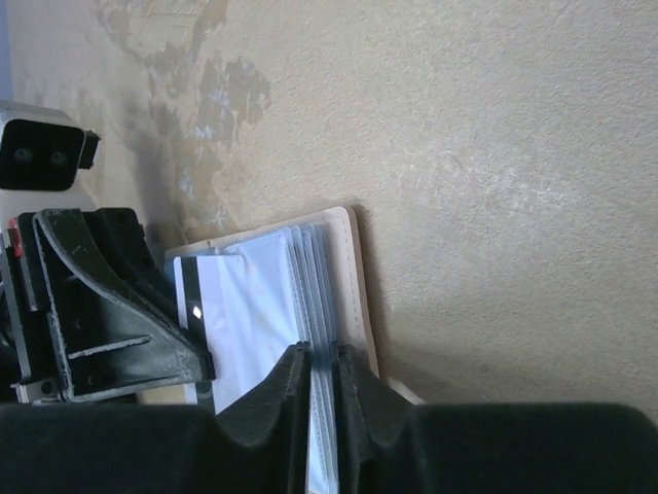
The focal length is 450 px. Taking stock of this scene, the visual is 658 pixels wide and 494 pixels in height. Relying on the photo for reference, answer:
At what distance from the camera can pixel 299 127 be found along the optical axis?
0.170 meters

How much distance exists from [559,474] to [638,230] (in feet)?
0.263

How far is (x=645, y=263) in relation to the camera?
92mm

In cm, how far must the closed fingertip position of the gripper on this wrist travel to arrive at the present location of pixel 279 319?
2.8

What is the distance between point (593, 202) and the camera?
0.321ft

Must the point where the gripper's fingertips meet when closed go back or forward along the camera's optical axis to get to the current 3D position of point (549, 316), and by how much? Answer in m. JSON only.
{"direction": "back", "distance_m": 0.038}

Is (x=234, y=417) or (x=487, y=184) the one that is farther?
(x=487, y=184)

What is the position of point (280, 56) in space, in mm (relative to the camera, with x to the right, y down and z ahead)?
(-19, -74, 173)

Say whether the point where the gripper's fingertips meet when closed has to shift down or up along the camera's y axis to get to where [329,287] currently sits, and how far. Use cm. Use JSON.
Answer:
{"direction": "up", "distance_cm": 2.3}

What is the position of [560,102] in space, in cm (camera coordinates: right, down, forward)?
(5.2, -3.3, 10.1)

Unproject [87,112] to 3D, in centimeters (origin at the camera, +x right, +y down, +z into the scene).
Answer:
(-19.8, -11.0, 36.5)

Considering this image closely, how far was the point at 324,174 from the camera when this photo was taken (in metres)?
0.162

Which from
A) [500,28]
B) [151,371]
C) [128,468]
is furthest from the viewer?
[151,371]

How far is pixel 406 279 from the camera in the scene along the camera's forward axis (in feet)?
0.458

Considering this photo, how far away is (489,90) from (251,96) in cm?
11.0

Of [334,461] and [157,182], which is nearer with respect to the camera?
[334,461]

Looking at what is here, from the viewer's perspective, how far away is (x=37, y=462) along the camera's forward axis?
0.032 metres

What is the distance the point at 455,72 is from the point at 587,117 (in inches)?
1.44

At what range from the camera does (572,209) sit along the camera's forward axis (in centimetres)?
10.1

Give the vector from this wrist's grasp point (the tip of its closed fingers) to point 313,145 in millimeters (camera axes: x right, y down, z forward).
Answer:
(-3, -75, 19)

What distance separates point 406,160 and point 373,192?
1.6 cm

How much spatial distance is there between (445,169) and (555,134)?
0.030 m

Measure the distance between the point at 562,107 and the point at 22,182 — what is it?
26.4 cm

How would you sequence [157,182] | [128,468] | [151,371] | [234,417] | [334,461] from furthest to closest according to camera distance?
[157,182]
[151,371]
[334,461]
[234,417]
[128,468]

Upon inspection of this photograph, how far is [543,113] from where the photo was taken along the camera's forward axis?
0.104 m

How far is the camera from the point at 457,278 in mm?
126

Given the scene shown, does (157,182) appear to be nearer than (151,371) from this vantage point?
No
